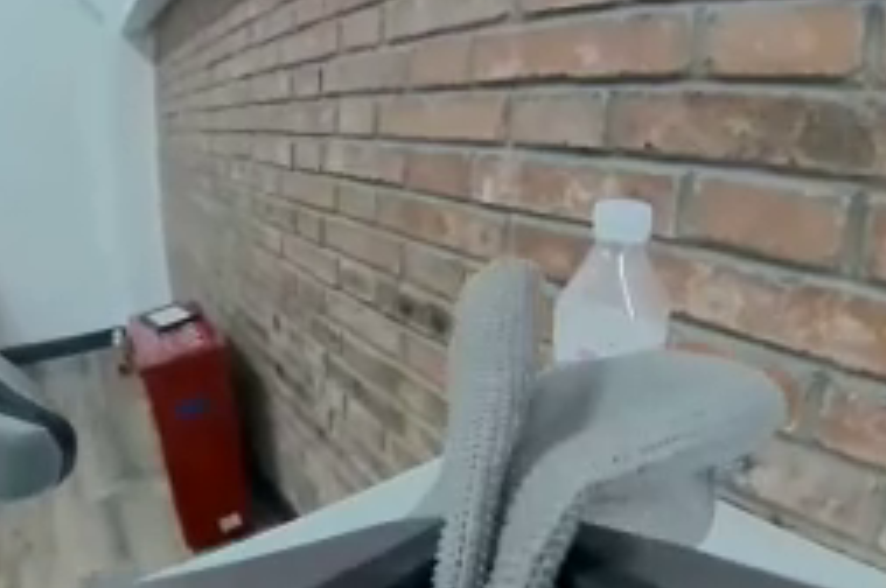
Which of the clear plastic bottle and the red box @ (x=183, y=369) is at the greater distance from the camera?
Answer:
the red box
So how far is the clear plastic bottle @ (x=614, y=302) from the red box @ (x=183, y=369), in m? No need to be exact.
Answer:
1.11 meters
